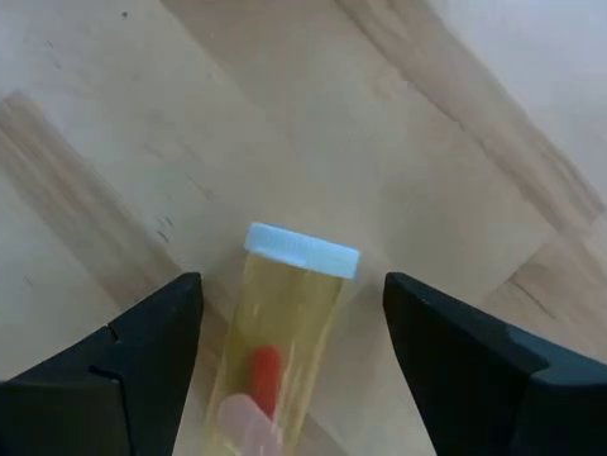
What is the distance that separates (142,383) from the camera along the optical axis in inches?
2.44

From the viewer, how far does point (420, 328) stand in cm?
9.0

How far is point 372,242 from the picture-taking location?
4.36 inches

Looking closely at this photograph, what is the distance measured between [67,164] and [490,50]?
0.118m

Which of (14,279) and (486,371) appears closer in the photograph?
(486,371)

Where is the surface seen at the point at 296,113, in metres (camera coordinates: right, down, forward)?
(-0.002, -0.031, 0.110)

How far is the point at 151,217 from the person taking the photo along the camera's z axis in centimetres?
10.5

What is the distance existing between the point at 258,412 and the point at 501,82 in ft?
0.355

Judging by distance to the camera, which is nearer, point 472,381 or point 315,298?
point 472,381

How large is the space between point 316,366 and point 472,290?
46 mm

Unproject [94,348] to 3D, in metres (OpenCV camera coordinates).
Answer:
(-0.033, 0.019, 0.062)

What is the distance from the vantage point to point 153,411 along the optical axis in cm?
6.8

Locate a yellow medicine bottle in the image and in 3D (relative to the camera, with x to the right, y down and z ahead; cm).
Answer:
(290, 322), at (-0.4, 2.4, 10.3)

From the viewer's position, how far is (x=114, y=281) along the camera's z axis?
0.103 m

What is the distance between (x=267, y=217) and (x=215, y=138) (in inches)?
0.99

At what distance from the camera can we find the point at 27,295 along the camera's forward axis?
0.329 ft

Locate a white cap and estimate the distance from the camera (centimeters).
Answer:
(302,248), 10.1 centimeters

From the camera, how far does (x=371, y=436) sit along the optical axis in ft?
0.358
